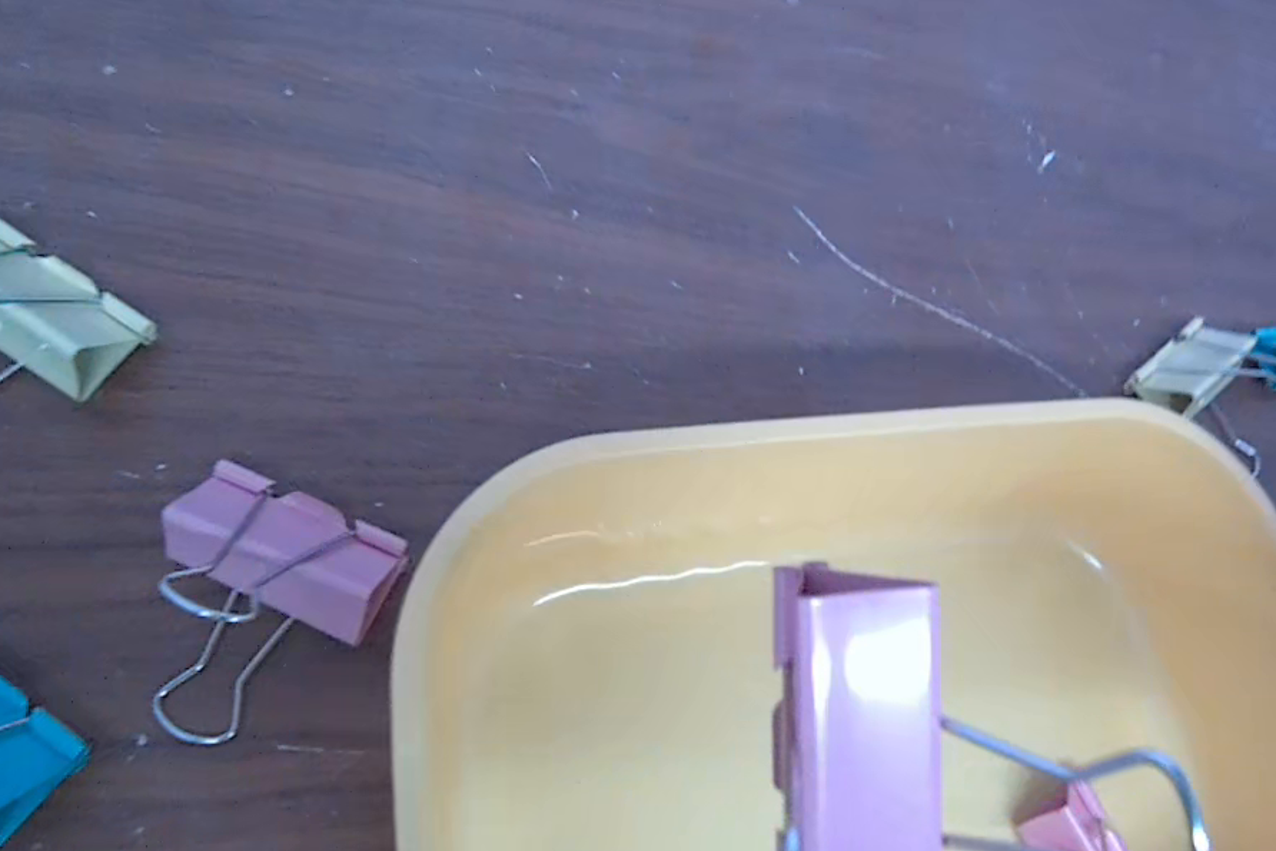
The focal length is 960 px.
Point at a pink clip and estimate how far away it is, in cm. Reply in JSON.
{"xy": [851, 627], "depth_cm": 11.1}
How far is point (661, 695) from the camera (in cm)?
26.8
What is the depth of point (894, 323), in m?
0.351
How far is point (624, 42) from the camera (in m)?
0.360
